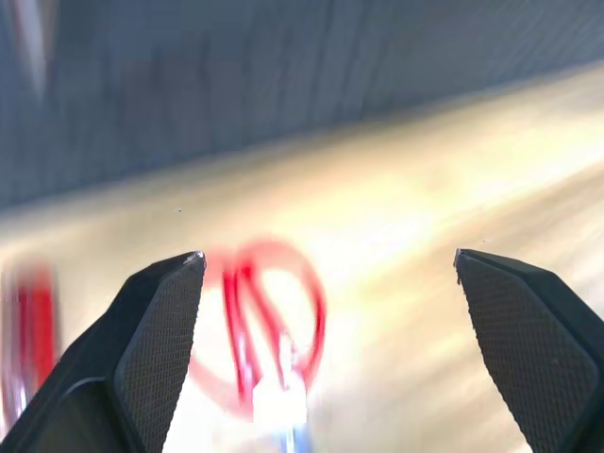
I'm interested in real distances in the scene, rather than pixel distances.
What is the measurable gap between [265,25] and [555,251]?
23.8 centimetres

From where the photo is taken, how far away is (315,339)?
0.686ft

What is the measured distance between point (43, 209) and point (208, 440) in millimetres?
166

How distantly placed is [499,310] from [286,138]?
22.0cm

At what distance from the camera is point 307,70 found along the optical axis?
9.26 inches

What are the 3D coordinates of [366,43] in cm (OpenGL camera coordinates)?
(4.1, 11.8, -23.6)

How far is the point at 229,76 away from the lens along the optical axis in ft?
0.710

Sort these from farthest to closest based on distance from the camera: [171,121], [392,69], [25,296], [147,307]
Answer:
1. [392,69]
2. [171,121]
3. [25,296]
4. [147,307]

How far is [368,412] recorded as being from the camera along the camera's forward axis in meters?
0.193

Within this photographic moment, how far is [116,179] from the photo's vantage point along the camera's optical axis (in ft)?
0.790

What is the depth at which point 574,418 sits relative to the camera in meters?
0.061

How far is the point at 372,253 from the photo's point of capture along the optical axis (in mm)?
237

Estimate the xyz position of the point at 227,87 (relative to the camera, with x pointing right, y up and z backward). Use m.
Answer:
(-0.045, 0.085, -0.223)

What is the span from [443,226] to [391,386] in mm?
112

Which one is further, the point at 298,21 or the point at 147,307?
the point at 298,21

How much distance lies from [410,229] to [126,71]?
7.50 inches

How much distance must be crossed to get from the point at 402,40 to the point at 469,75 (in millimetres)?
103

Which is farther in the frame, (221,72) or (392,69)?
(392,69)

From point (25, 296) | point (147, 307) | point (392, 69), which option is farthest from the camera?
point (392, 69)

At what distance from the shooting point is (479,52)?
29.4cm

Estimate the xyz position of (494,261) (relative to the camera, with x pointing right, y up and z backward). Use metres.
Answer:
(0.044, -0.008, -0.085)

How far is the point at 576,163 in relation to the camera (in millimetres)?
301

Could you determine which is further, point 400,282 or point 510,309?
point 400,282
